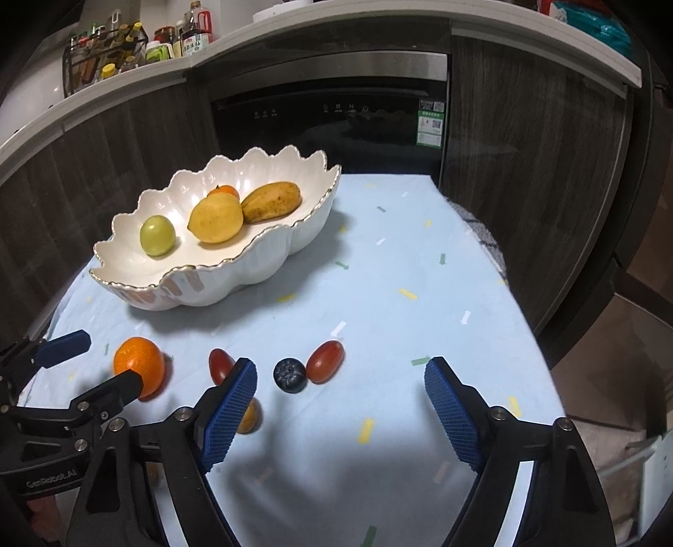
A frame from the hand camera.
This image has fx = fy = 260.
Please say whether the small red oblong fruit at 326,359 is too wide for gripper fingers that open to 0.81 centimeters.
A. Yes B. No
A.
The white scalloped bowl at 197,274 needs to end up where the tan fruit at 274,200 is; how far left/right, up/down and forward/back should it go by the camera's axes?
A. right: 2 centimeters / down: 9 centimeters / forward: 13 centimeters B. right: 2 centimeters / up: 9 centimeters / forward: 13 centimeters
B.
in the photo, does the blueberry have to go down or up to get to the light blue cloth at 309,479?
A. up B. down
B.
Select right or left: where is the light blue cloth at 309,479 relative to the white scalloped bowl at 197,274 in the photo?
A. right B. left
A.
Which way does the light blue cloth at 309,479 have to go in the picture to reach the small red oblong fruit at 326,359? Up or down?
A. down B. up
B.
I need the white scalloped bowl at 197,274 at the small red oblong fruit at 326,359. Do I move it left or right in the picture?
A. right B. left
A.
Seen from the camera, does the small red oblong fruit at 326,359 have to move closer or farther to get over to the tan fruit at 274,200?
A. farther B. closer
A.
